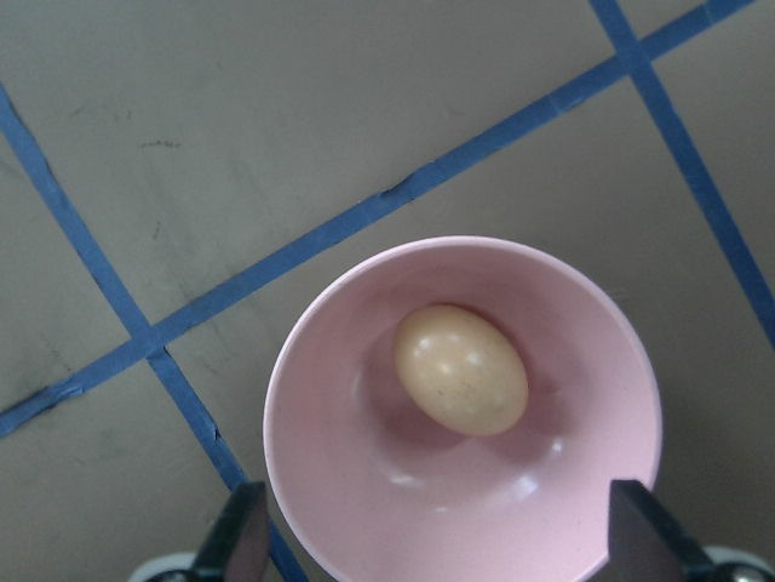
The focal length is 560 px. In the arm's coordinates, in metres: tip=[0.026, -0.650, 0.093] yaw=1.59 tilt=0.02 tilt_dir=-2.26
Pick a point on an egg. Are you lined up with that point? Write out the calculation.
Egg: pixel (461, 370)
Going straight down, the gripper lands at: (423, 411)
Offset right in the picture: about 0.013 m
Offset up in the picture: about 0.024 m
Picture right, in the arm's axes = (cos(yaw), sin(yaw)) = (cos(1.59), sin(1.59)) = (-0.019, 1.000)
Picture up, in the arm's axes = (-sin(yaw), cos(yaw)) = (-1.000, -0.019)
Move = offset right * picture right + offset up * picture up = 0.013 * (-0.019, 1.000) + 0.024 * (-1.000, -0.019) = (-0.024, 0.013) m
Target = tip + move = (0.026, -0.650) + (-0.024, 0.013) = (0.002, -0.637) m
Distance to move = sqrt((-0.024)^2 + 0.013^2) = 0.027 m
Lined up (within 0.02 m)? 0.027 >= 0.02, so no
